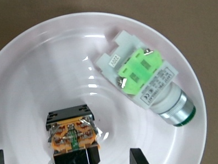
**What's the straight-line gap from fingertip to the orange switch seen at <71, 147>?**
around 2.0 centimeters

